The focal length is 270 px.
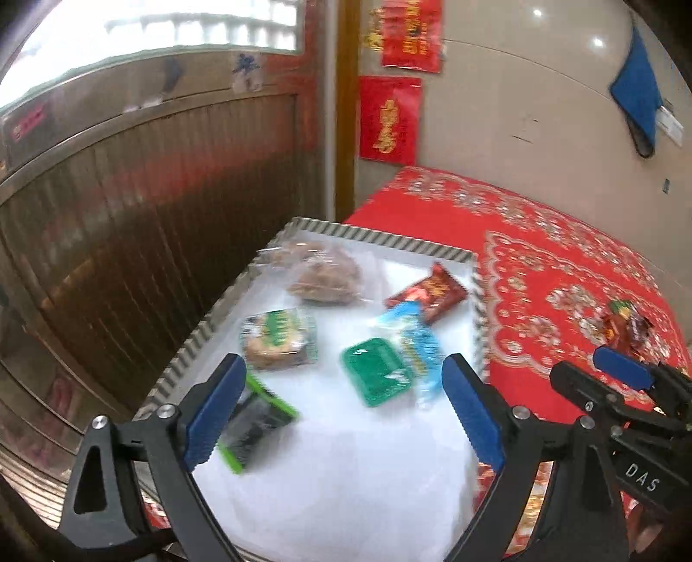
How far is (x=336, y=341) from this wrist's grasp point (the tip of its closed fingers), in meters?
0.10

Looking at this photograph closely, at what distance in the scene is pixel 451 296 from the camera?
243 millimetres

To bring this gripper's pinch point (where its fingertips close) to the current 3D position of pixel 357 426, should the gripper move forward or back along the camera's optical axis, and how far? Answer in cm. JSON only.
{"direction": "forward", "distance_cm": 4.2}

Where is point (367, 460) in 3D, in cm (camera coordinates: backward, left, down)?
(-15.3, -1.7, 12.0)

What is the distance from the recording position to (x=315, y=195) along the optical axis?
701 mm

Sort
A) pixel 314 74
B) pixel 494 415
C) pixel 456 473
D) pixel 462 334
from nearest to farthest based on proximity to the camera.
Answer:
pixel 494 415 < pixel 456 473 < pixel 462 334 < pixel 314 74

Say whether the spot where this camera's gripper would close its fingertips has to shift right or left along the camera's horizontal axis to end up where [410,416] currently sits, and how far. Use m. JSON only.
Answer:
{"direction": "right", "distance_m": 0.051}

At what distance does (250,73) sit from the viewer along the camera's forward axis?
330 millimetres

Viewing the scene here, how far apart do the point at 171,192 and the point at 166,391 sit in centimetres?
29.1

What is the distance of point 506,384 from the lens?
0.20 metres

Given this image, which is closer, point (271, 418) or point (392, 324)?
point (271, 418)

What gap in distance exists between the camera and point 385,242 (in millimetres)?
305

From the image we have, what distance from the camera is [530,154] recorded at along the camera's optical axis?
0.51 metres

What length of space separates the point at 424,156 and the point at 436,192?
8.22 inches

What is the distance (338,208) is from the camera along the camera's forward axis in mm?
783

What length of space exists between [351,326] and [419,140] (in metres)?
0.62

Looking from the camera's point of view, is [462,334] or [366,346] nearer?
[366,346]

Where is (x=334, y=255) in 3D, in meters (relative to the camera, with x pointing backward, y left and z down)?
(-0.262, 0.008, -0.029)

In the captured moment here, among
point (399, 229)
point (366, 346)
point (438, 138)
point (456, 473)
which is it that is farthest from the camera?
point (438, 138)

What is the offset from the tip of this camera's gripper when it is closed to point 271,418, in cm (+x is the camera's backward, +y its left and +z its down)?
(-2.7, 4.7, 5.4)

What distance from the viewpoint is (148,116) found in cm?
21.9

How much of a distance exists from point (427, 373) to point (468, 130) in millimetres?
654

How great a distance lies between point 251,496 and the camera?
5.03 inches

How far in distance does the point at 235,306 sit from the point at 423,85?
27.18 inches

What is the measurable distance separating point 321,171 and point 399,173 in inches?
8.73

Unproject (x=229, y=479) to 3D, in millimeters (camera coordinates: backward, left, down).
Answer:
(-135, 78, 133)

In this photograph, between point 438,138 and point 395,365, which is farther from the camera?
point 438,138
